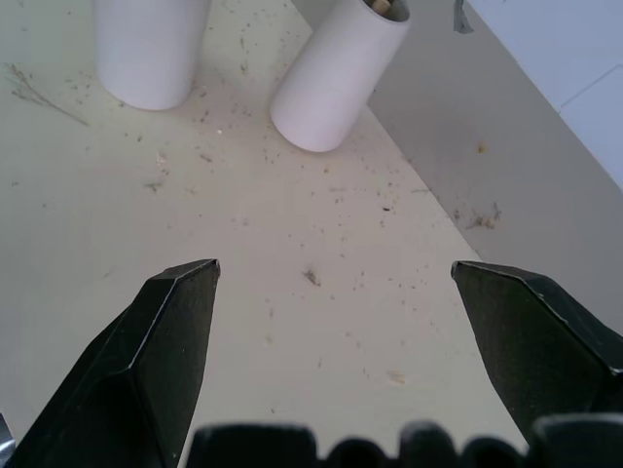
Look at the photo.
Query: What depth would a depth sensor at the camera report for the spot at pixel [121, 81]? Answer in a sentence.
Result: The z-distance from the camera to the spot at pixel [121, 81] is 30.0 cm.
Query: The spot at pixel [421, 150] and the spot at pixel [472, 268]: which one is nearer to the camera? Answer in a sentence.
Result: Between the spot at pixel [421, 150] and the spot at pixel [472, 268], the one closer to the camera is the spot at pixel [472, 268].
Query: For this image, determine the depth of the spot at pixel [589, 101]. Answer in a sentence.
Result: In this image, the depth of the spot at pixel [589, 101] is roughly 60.3 cm.
Query: What's the distance from my viewpoint to the spot at pixel [176, 298]? Answer in a sentence.
Result: The camera sees the spot at pixel [176, 298] at a depth of 7.5 cm.
